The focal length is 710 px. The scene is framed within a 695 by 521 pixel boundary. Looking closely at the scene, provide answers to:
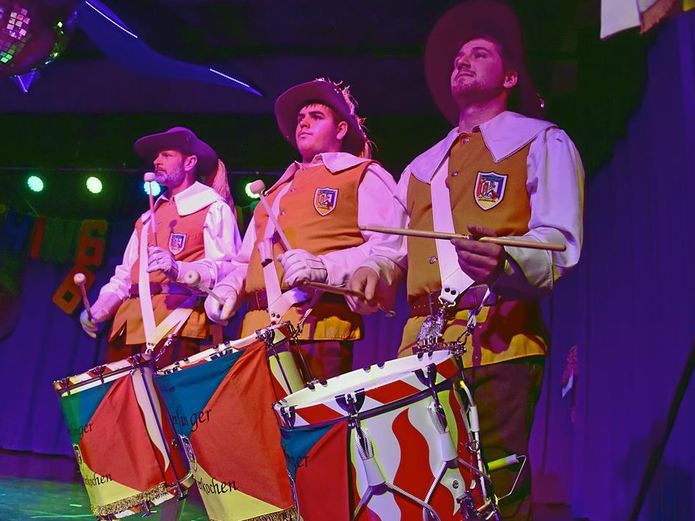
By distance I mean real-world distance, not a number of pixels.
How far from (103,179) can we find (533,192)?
4.41 m

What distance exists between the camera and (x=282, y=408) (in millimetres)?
1427

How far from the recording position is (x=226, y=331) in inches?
213

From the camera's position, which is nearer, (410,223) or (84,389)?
(410,223)

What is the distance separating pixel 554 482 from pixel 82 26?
3780mm

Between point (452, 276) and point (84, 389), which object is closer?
point (452, 276)

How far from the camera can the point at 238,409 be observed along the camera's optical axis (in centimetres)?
173

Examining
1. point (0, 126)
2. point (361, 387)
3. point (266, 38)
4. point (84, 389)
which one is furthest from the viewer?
point (0, 126)

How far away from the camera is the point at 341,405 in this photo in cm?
133

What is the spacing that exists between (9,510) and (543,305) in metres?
3.13

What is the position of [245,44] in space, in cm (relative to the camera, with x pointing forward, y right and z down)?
(380, -54, -115)

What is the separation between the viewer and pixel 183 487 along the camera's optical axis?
86.9 inches

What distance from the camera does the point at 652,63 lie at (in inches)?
105

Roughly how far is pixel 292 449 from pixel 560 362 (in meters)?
3.25

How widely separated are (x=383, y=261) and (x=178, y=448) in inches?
37.4

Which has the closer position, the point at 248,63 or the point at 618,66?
the point at 618,66

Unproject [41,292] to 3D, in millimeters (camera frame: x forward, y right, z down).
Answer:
(5988, -2566, 266)

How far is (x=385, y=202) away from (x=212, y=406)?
2.47 feet

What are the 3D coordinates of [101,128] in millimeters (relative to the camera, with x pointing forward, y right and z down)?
(4764, -1639, -882)

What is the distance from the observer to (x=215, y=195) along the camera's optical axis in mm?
2734

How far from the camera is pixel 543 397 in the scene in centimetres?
441

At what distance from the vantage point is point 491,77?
1858mm

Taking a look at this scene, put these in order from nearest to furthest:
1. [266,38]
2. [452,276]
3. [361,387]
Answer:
[361,387], [452,276], [266,38]
